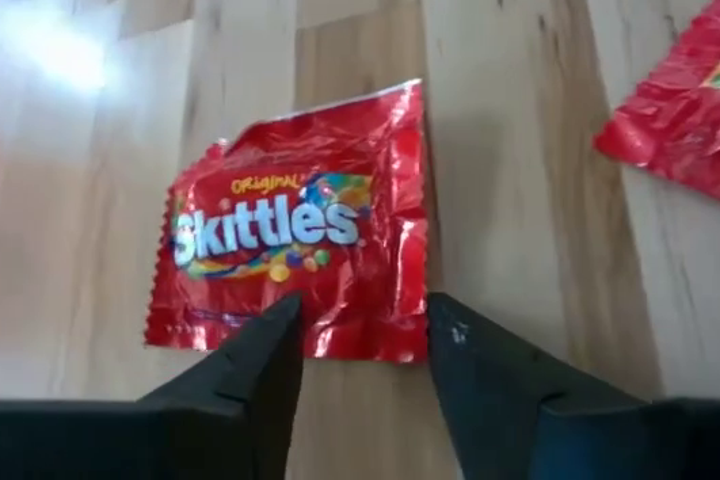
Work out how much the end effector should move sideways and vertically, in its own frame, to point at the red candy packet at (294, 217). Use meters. Left: 0.019 m, up: 0.021 m
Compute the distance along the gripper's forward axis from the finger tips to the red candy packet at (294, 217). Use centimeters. 1.6 cm
